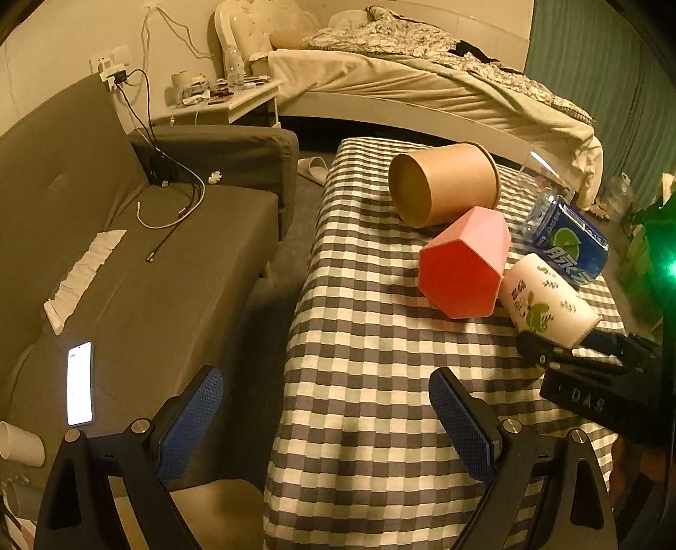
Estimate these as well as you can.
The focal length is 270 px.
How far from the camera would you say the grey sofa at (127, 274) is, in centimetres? Maybe 46.1 centimetres.
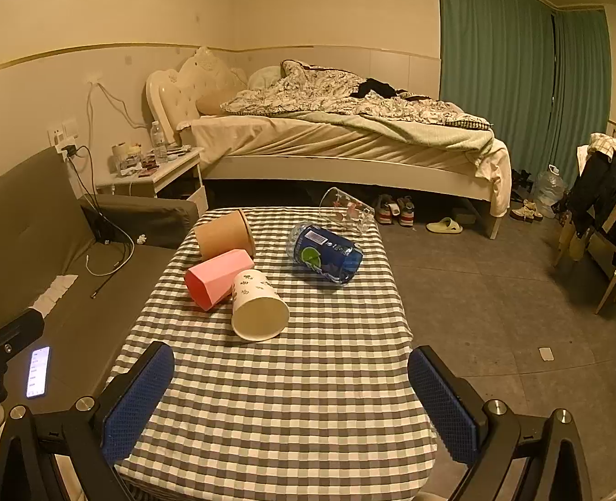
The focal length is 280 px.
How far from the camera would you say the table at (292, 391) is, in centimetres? Maybe 29.0 centimetres.
